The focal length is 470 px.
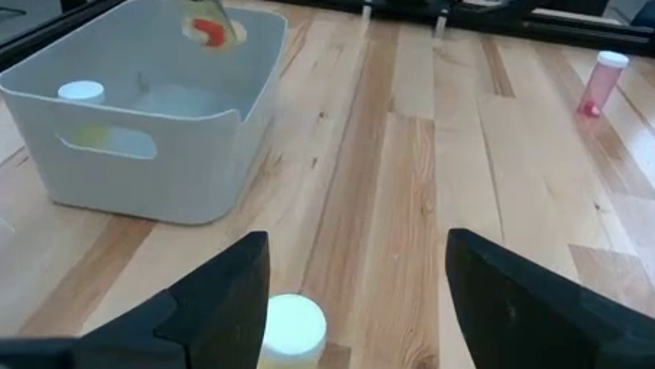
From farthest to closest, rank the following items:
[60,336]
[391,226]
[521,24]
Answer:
[521,24], [391,226], [60,336]

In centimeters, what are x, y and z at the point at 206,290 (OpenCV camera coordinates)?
(-1.9, 1.7, 7.5)

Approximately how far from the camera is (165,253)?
0.933ft

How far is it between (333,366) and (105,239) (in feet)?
0.52

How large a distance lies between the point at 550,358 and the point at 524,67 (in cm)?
59.2

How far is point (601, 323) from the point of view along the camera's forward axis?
6.4 centimetres

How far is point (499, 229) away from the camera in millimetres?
334

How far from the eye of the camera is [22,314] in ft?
0.79

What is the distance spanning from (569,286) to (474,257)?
0.060 feet

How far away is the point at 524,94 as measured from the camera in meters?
0.53

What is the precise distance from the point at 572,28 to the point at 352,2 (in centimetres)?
32.8

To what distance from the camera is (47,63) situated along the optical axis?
29.6 cm

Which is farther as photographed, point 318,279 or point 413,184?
point 413,184

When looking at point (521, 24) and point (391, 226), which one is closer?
point (391, 226)

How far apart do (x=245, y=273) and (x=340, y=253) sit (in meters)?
0.22

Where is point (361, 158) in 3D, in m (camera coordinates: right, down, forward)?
(0.027, -0.022, 0.389)

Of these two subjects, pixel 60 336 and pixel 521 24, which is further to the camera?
pixel 521 24

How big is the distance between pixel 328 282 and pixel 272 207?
7.3cm

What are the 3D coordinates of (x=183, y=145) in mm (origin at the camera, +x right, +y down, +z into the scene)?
(-80, -22, 260)

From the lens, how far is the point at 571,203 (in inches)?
14.52

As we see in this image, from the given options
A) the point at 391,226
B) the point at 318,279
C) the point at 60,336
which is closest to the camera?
the point at 60,336

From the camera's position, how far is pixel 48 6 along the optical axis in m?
3.08

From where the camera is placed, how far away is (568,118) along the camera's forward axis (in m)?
0.49
